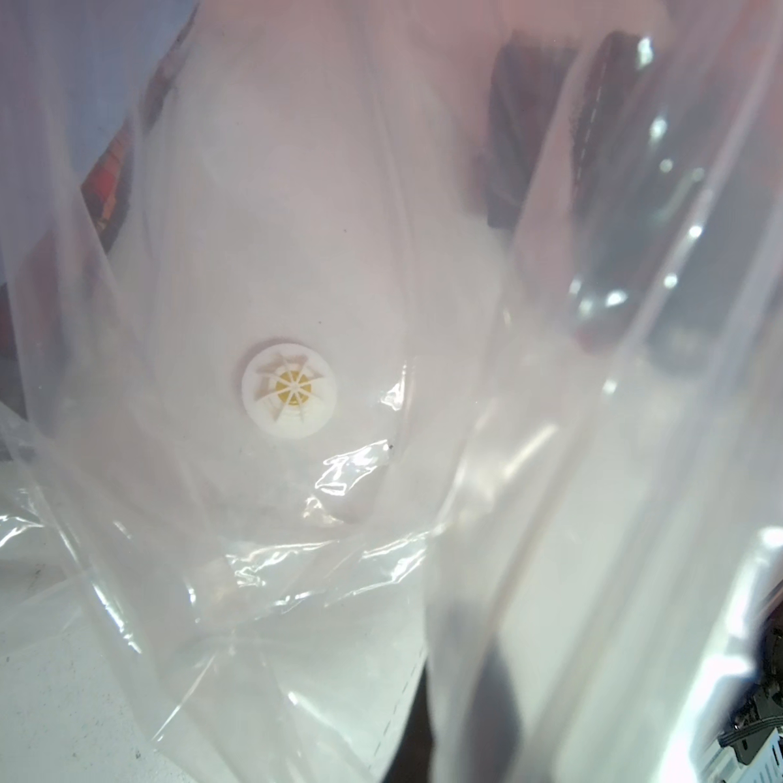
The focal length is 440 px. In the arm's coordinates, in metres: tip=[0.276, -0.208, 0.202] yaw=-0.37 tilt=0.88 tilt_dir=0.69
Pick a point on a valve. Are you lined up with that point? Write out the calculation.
Valve: pixel (289, 392)
Where the gripper would land, going straight down: (292, 560)
Error right in the picture ~ -0.011 m
Error up in the picture ~ 0.092 m
Picture right, in the arm's axes = (cos(yaw), sin(yaw)) = (cos(-0.37), sin(-0.37)) = (0.932, -0.362)
Picture up, in the arm's axes = (-sin(yaw), cos(yaw)) = (0.362, 0.932)
Move = error right * picture right + error up * picture up = -0.011 * (0.932, -0.362) + 0.092 * (0.362, 0.932) = (0.023, 0.090) m
Target = tip + move = (0.276, -0.208) + (0.023, 0.090) = (0.299, -0.118) m
Length of the move = sqrt(0.023**2 + 0.090**2) = 0.093 m
Lined up (within 0.02 m)? 0.093 >= 0.02, so no
